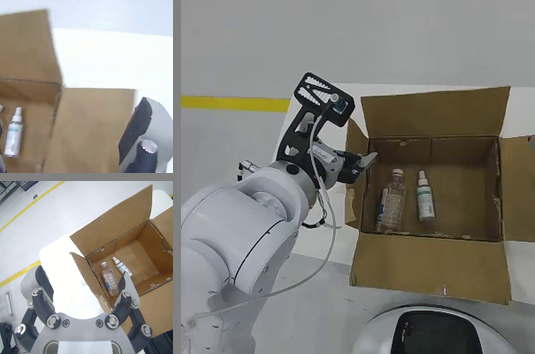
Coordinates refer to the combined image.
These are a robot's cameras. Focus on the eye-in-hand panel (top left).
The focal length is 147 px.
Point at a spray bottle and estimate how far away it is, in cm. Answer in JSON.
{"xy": [14, 134], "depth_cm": 40.7}
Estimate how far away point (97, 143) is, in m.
0.206
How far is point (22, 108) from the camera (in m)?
0.453
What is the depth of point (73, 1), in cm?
132.6
